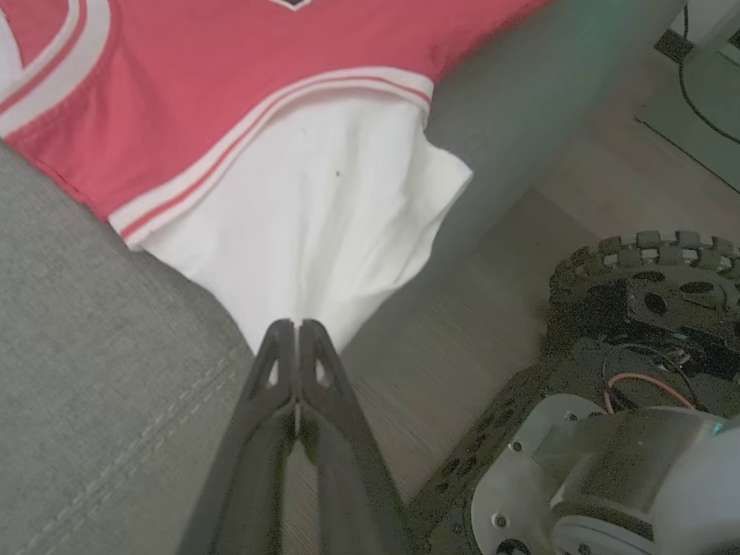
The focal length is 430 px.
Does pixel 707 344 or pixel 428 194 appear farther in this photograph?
pixel 707 344

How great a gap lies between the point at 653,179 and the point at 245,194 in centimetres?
86.8

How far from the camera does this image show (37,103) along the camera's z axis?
161 millimetres

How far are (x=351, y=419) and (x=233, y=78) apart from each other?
0.174 meters

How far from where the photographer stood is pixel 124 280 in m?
0.157

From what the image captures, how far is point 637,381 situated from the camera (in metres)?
0.472

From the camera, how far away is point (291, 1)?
216 mm

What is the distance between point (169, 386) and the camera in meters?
0.157

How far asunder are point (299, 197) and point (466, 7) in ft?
0.534

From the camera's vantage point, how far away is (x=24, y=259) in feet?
0.474

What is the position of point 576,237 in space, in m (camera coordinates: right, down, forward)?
(0.317, -0.062, 0.729)

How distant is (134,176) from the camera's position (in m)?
0.164

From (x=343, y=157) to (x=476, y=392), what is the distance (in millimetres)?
490

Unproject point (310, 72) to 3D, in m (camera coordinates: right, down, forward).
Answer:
(-0.027, -0.093, 0.190)

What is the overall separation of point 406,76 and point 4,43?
0.183 metres

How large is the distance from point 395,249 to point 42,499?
14.8cm

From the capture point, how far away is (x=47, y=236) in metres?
0.149

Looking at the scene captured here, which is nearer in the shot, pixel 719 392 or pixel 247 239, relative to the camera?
pixel 247 239

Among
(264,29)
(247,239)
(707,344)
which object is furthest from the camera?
(707,344)

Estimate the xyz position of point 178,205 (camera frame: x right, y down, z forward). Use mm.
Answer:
(-74, -28, 156)

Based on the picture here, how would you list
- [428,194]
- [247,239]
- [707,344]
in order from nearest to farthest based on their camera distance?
[247,239] < [428,194] < [707,344]

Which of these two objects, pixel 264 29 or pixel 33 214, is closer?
pixel 33 214

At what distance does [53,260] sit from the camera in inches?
5.84
